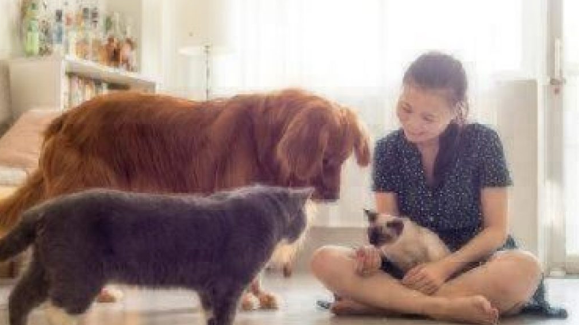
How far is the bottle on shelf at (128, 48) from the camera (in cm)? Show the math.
Edge pixels: (126, 20), (127, 70)
True span ≈ 27.7 cm
Span in the image = √((127 − 126)² + (70 − 20)²) = 50 px
Focal length ≈ 780 px
Distance from the camera = focal length × true span / span in the image = 780 × 27.7 / 50 = 432.1 cm
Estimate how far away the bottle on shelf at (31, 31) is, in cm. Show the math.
Edge pixels: (30, 1), (30, 55)
True span ≈ 26.4 cm
Span in the image = 55 − 1 = 54 px
Distance from the camera = focal length × true span / span in the image = 780 × 26.4 / 54 = 381.3 cm
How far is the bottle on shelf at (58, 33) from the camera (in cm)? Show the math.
Edge pixels: (58, 9), (58, 53)
True span ≈ 22.1 cm
Span in the image = 53 − 9 = 44 px
Distance from the camera = focal length × true span / span in the image = 780 × 22.1 / 44 = 391.8 cm
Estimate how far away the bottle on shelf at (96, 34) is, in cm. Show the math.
Edge pixels: (93, 7), (95, 61)
True span ≈ 28.7 cm
Span in the image = √((95 − 93)² + (61 − 7)²) = 54 px
Distance from the camera = focal length × true span / span in the image = 780 × 28.7 / 54 = 414.6 cm
